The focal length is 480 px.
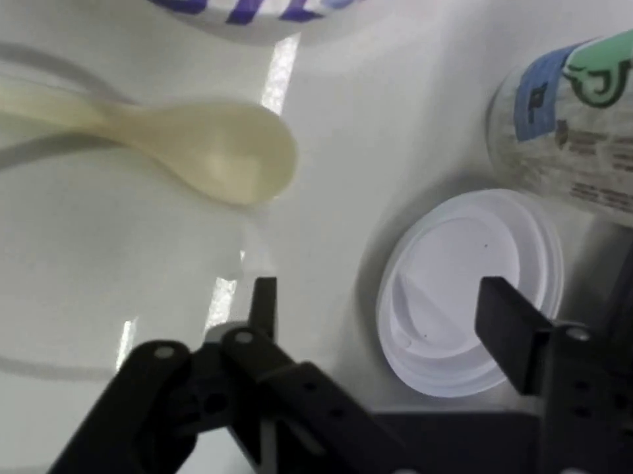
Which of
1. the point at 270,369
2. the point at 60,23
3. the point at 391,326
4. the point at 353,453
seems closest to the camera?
the point at 353,453

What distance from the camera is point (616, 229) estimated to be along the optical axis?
0.260 metres

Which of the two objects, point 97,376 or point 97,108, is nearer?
point 97,108

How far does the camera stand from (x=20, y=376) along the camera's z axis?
0.170 meters

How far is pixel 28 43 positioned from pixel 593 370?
0.175 meters

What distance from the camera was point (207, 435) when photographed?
0.206 metres

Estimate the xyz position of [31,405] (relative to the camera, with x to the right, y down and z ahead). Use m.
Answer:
(-0.106, 0.063, 0.175)

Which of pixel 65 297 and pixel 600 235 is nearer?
pixel 65 297

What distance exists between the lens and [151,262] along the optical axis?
177 millimetres

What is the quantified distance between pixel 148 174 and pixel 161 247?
28 mm

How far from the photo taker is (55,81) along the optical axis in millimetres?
151

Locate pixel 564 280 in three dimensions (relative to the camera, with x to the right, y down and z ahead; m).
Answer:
(0.128, 0.023, 0.257)

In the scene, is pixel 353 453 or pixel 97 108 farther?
pixel 97 108

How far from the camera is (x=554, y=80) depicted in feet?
0.566

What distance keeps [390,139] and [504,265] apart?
0.091m

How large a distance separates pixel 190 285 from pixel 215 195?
38 mm

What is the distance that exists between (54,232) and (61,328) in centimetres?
3.6

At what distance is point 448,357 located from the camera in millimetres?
243

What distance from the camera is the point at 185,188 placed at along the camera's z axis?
174 mm

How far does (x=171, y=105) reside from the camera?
16.4 centimetres

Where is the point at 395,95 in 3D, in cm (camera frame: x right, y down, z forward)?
(3.1, -5.7, 19.4)

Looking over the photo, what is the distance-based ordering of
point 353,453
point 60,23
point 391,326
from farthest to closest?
point 391,326
point 60,23
point 353,453
